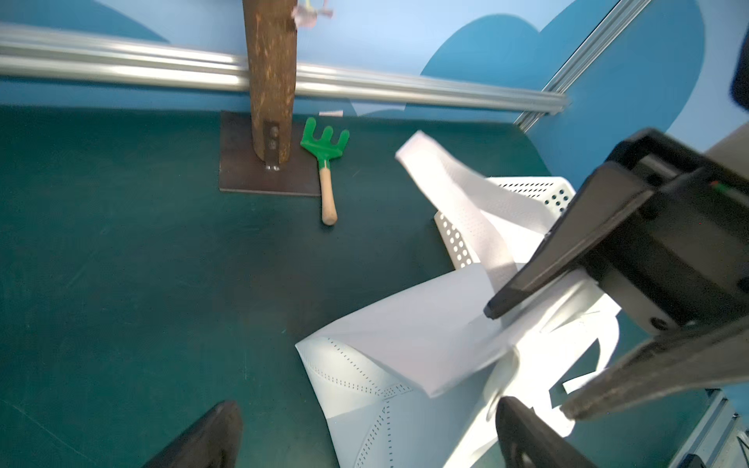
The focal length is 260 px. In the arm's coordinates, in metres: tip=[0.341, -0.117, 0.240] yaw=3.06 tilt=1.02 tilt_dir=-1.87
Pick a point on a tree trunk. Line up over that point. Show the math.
Tree trunk: at (272, 82)
Going straight down, the gripper lands at: (301, 404)
Gap right in the image ≈ -0.081 m
Gap up in the image ≈ 0.282 m
Image right, in the arm's axes = (cos(yaw), sin(yaw)) = (cos(3.06), sin(3.06)) = (-0.997, 0.082)
Image up, in the arm's axes = (-sin(yaw), cos(yaw)) = (-0.082, -0.997)
Move = gap right × image right + gap up × image up = -0.081 × (-0.997, 0.082) + 0.282 × (-0.082, -0.997) = (0.058, -0.288) m
New position = tip + move = (0.341, -0.117) + (0.058, -0.288) = (0.399, -0.405) m
Distance to move = √(0.058² + (-0.288)²) = 0.294 m
Lined up already (within 0.02 m)? 0.294 ≥ 0.02, so no
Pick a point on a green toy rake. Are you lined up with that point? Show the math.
Green toy rake: at (324, 149)
Going straight down, the gripper lands at: (301, 404)
Gap right in the image ≈ -0.009 m (measured in the arm's xy plane; from this camera angle, the point appears right of the landing spot)
Gap up in the image ≈ 0.325 m
Image right, in the arm's axes = (cos(yaw), sin(yaw)) = (cos(3.06), sin(3.06)) = (-0.997, 0.082)
Image up, in the arm's axes = (-sin(yaw), cos(yaw)) = (-0.082, -0.997)
Move = gap right × image right + gap up × image up = -0.009 × (-0.997, 0.082) + 0.325 × (-0.082, -0.997) = (-0.018, -0.325) m
New position = tip + move = (0.341, -0.117) + (-0.018, -0.325) = (0.323, -0.442) m
Distance to move = √((-0.018)² + (-0.325)²) = 0.325 m
Lined up (within 0.02 m)? 0.325 ≥ 0.02, so no
